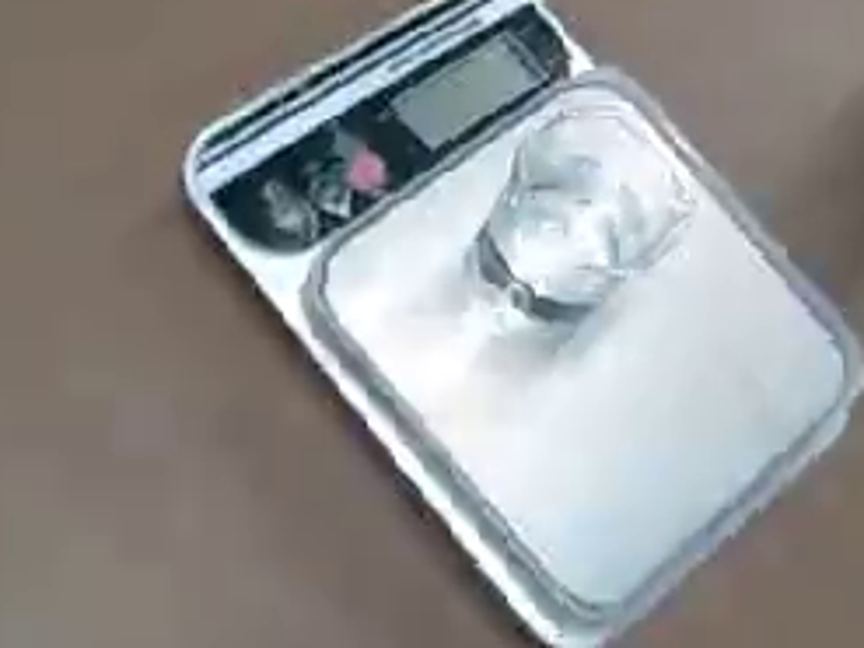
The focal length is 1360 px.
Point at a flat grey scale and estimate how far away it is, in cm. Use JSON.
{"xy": [596, 362], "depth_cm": 43.2}
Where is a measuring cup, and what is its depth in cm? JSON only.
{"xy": [585, 208], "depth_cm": 44.4}
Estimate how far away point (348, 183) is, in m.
0.436
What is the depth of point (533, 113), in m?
0.460
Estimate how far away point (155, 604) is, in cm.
39.9
